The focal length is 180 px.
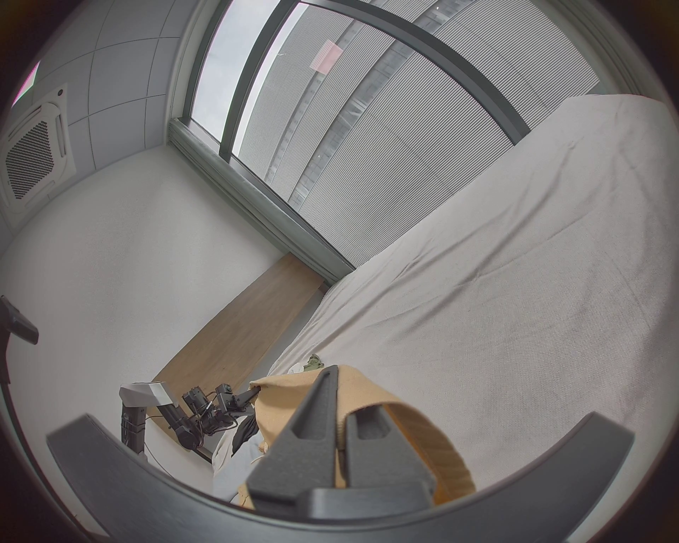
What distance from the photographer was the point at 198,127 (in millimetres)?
1332

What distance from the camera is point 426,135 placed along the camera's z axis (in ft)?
2.56

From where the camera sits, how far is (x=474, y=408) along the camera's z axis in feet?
0.48

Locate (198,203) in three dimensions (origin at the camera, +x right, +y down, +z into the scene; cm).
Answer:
(-124.3, -60.9, 132.2)

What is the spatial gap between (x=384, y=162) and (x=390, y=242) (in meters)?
0.53

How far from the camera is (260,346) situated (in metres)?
1.04

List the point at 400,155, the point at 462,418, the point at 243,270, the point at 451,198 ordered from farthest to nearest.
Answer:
the point at 243,270
the point at 400,155
the point at 451,198
the point at 462,418

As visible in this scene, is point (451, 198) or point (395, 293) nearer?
point (395, 293)

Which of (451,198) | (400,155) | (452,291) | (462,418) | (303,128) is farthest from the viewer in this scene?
(303,128)

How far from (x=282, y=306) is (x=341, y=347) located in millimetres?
808

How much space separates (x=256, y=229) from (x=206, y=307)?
815 millimetres

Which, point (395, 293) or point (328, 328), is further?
point (328, 328)

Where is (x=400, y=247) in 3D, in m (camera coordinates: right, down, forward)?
(0.299, -0.119, 0.862)

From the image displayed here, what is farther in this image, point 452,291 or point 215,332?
point 215,332

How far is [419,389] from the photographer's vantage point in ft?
0.77

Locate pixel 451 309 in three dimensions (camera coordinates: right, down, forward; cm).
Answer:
(20.9, 6.8, 30.3)

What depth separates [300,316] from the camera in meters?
1.35

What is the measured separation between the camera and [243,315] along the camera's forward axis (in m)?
1.08

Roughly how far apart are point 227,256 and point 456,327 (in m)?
1.48

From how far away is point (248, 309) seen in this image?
3.687ft

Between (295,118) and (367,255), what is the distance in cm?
111.2

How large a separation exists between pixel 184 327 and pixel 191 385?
1.166 feet

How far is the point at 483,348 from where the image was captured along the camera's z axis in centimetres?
19.6
